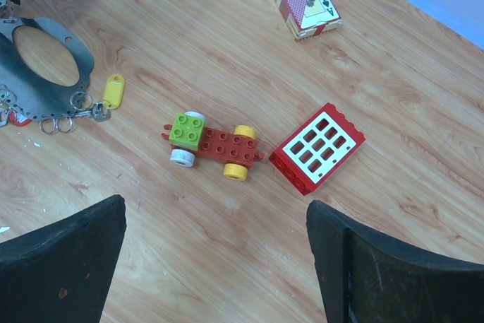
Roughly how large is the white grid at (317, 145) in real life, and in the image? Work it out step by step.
Actual span ≈ 5.5 cm
Endpoints: (302, 130), (336, 164)
Span in the image = √((336 − 302)² + (164 − 130)²) = 48 px
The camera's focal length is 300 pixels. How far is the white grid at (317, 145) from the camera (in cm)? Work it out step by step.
Distance from the camera = focal length × actual span / span in the image = 300 × 5.5 / 48 = 34.4 cm
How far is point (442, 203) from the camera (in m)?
0.381
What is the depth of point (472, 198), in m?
0.386
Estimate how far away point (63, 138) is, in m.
0.361
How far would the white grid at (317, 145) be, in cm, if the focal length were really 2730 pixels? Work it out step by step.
Distance from the camera = focal length × actual span / span in the image = 2730 × 5.5 / 48 = 312.8 cm
